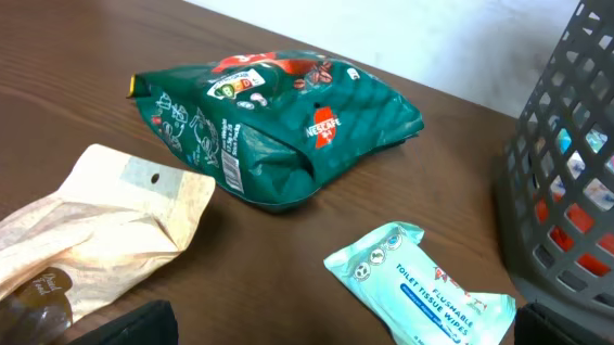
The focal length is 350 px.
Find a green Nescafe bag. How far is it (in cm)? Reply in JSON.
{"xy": [270, 118], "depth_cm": 27.5}
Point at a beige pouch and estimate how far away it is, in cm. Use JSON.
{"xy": [89, 239], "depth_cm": 19.2}
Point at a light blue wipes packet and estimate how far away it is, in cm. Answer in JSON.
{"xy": [448, 323], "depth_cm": 22.0}
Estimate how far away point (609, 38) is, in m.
0.26
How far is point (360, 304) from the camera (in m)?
0.26
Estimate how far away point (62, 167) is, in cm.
28.0
